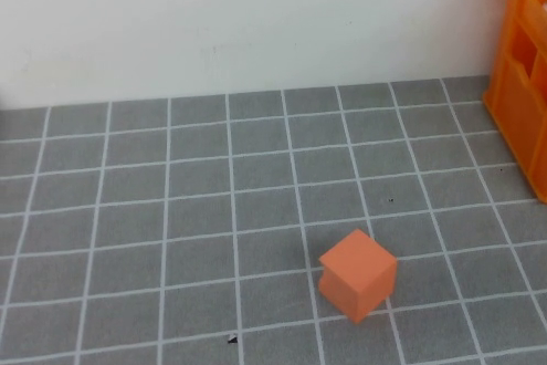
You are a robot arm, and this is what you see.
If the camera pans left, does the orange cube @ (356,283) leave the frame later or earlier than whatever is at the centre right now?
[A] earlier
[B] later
[A] earlier
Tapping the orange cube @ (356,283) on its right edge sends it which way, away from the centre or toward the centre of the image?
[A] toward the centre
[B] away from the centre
[A] toward the centre
